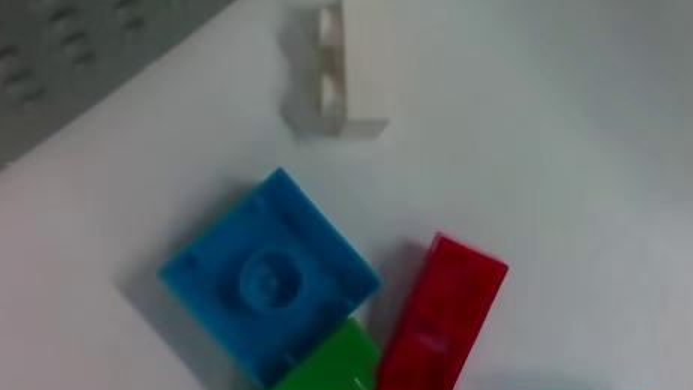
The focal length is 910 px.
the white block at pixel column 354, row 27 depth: 19.2 cm.
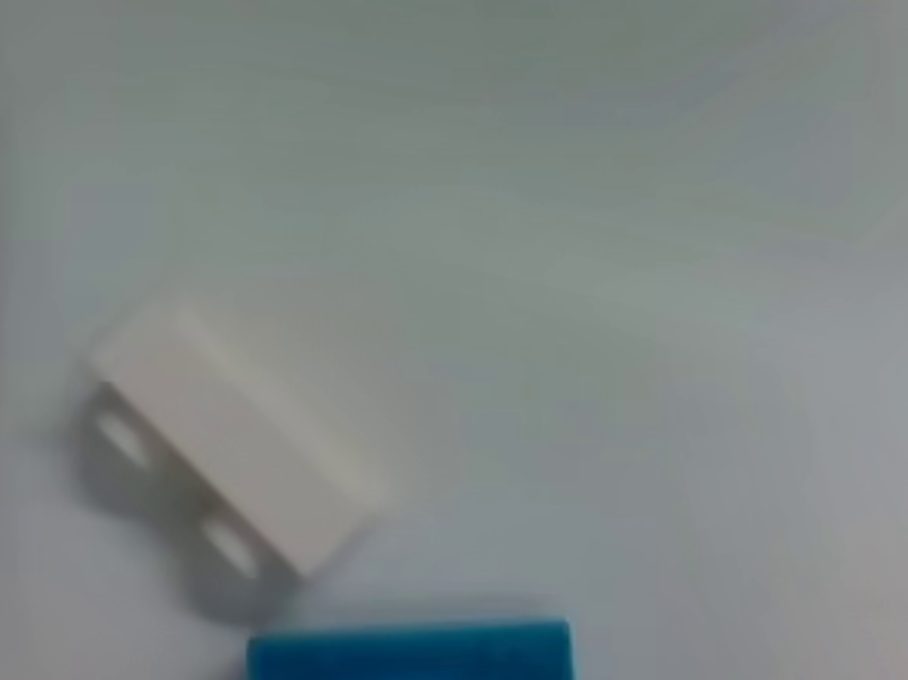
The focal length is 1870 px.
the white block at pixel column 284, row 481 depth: 18.4 cm.
